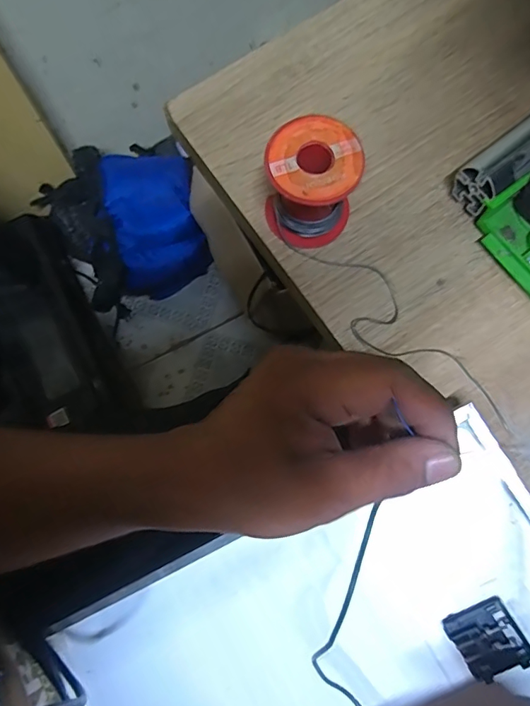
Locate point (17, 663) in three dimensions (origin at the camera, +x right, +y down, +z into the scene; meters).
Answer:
(-0.164, 0.207, 0.306)

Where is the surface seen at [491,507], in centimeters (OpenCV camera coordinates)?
(12.7, 8.7, 25.9)

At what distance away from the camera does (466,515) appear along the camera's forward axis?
26.4cm

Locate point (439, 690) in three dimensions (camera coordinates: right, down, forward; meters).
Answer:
(0.099, 0.192, 0.260)

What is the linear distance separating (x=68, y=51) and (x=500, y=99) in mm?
777

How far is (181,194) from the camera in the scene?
0.939 metres

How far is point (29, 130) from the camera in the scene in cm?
84.4

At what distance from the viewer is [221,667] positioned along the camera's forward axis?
308 millimetres

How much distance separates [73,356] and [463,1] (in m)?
0.877

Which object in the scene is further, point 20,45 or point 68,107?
point 68,107

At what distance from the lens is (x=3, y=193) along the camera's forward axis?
924 millimetres

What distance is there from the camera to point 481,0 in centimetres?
34.3

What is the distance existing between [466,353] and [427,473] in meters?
0.116

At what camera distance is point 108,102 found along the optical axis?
93.5 centimetres

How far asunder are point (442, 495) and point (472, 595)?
0.057 metres

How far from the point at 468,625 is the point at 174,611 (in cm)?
18.9

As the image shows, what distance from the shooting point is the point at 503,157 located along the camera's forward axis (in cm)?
27.7

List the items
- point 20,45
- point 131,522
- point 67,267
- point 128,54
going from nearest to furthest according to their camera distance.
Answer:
point 131,522 < point 20,45 < point 128,54 < point 67,267

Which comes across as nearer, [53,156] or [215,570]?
[215,570]

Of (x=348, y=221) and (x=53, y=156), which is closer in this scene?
(x=348, y=221)

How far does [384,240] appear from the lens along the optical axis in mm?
303

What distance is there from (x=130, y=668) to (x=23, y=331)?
29.96 inches

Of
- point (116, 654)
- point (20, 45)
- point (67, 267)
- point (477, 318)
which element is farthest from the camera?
point (67, 267)
